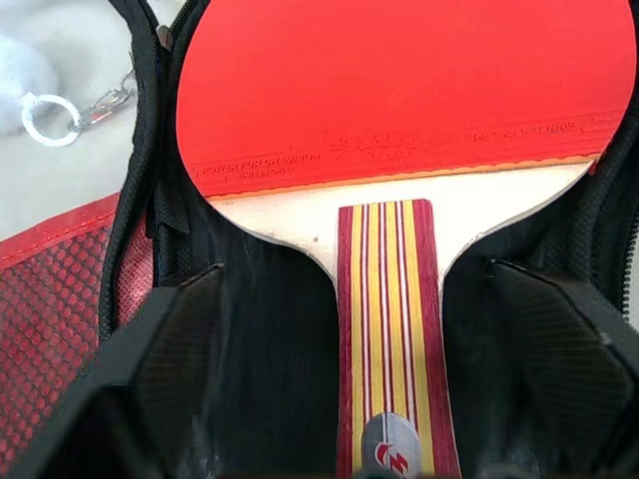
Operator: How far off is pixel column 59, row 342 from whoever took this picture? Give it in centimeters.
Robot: 12.9cm.
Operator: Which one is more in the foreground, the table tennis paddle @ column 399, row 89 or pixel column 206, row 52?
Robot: The table tennis paddle @ column 399, row 89.
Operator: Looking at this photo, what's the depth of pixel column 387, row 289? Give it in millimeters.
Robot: 91mm.
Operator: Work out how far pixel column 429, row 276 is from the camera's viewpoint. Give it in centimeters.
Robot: 9.1cm.
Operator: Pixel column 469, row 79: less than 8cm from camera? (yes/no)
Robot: No.
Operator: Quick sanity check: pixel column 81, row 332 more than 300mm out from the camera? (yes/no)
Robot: No.
